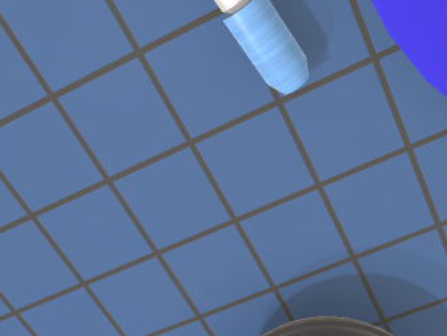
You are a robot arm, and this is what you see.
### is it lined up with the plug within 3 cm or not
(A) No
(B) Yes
B

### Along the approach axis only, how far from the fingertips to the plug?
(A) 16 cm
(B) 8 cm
A

